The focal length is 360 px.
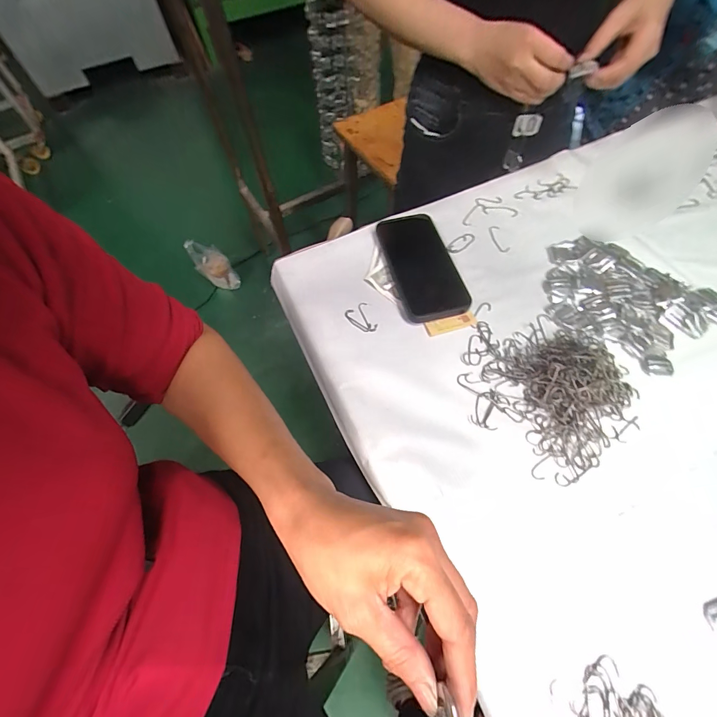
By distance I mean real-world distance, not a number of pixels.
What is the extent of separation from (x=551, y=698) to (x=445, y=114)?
742mm

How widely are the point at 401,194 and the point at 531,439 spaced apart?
28.87 inches

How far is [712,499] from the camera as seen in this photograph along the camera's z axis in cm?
34.1

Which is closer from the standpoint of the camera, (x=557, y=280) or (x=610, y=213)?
(x=557, y=280)

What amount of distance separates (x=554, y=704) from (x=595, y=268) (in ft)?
1.501

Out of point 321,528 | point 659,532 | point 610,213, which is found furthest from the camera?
point 610,213

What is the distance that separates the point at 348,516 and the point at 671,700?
30.3cm

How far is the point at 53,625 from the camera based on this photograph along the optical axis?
0.532 feet

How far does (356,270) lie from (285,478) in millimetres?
323

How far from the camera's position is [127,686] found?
0.236 metres

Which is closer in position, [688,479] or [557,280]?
[688,479]

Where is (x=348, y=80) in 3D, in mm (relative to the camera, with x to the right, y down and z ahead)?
(-41, -1140, 1495)

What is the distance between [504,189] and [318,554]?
581mm

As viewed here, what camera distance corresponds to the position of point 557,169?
0.590 metres

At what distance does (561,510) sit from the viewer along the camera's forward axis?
0.342 meters

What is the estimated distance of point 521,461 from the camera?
362mm

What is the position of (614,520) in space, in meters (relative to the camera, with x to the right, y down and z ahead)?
(0.236, 0.149, 0.336)

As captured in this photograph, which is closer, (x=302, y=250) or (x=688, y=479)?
(x=688, y=479)

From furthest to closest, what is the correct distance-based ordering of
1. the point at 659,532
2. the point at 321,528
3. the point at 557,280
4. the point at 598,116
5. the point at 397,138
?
the point at 598,116
the point at 397,138
the point at 557,280
the point at 659,532
the point at 321,528

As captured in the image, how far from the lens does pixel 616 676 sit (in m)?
0.280

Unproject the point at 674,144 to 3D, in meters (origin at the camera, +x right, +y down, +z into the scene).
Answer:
(0.532, -0.360, 0.612)

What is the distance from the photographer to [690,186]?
0.569m

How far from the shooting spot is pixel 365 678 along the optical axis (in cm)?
87.6
